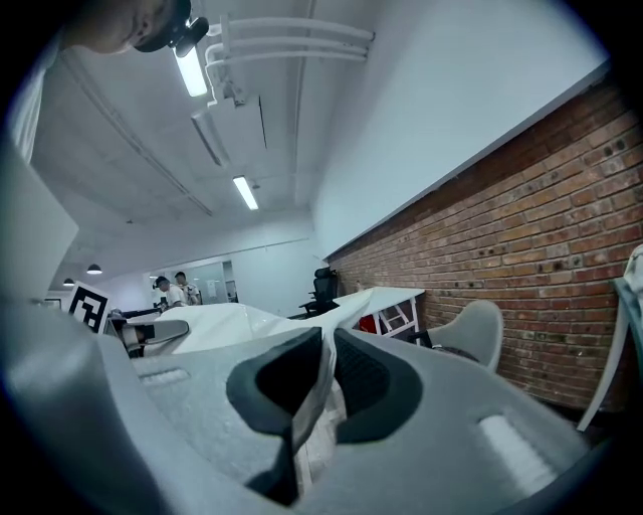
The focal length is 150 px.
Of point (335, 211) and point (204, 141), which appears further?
point (335, 211)

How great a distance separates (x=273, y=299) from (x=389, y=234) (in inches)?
136.73

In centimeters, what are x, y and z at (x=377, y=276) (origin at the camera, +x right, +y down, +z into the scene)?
(68.0, 28.0, 182.5)

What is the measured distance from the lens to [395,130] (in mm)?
859

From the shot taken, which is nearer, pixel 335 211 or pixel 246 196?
pixel 335 211

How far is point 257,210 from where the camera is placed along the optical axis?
4199 mm

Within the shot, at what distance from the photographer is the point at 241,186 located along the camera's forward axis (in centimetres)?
250.9

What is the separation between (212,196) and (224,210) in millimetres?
836

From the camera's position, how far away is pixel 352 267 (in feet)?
8.447

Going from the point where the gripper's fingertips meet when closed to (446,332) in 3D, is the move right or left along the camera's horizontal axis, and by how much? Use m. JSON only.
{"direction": "right", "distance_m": 0.665}

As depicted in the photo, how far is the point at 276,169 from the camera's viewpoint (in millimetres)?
2821

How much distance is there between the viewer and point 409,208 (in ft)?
3.693

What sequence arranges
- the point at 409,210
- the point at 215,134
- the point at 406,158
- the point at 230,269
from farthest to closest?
the point at 230,269
the point at 215,134
the point at 409,210
the point at 406,158

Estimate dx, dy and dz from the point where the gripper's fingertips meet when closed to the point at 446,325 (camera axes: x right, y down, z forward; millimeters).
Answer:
(667, 330, 527)

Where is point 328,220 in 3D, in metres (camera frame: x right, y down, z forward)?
(0.101, -0.650, 2.944)

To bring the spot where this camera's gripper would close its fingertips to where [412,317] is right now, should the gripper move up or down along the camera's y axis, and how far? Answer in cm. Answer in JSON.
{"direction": "down", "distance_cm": 47.6}

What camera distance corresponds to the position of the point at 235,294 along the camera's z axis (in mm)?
3784

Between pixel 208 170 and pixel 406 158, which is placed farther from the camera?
pixel 208 170

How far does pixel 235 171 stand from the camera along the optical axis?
2.591 meters

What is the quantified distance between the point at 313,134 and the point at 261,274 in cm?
346.6

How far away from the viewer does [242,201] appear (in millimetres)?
3736

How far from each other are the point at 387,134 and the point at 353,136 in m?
0.603

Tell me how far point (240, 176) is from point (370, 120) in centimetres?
221.4

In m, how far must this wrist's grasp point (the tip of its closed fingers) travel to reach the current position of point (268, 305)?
4.242

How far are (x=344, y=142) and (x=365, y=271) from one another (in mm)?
1737

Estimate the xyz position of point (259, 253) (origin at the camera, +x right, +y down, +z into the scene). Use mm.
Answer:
(-1753, 7, 4024)

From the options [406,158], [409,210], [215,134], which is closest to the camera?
[406,158]
